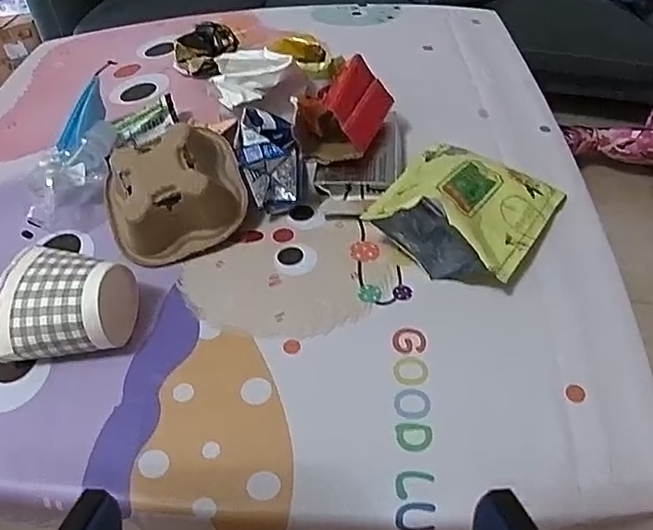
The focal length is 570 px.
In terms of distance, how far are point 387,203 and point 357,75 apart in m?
0.119

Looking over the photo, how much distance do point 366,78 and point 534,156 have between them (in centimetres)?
15.8

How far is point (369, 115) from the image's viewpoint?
0.430m

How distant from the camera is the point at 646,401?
0.300 meters

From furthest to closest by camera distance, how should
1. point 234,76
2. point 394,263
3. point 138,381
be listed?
point 234,76 > point 394,263 > point 138,381

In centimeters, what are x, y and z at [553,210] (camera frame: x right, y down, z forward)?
(17.6, -4.6, 41.5)

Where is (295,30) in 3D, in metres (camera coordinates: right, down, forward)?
(-0.035, -0.292, 0.657)

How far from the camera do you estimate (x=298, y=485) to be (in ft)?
0.905

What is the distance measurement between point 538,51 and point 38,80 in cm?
125.4

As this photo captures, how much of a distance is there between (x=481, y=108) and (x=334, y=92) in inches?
6.95

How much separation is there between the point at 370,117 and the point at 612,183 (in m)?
1.296

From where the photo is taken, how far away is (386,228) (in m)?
0.366

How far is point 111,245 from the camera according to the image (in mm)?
408

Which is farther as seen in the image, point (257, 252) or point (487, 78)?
point (487, 78)

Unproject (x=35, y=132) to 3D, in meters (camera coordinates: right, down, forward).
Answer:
(-0.308, -0.152, 0.542)

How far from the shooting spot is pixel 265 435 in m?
0.297

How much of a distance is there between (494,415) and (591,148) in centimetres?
135.7

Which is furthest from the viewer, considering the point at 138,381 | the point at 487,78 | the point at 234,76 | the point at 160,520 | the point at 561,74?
the point at 561,74

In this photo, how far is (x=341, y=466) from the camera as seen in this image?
0.927ft

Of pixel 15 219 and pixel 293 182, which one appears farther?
pixel 15 219

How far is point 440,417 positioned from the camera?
301 millimetres

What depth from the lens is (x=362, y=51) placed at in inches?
23.90
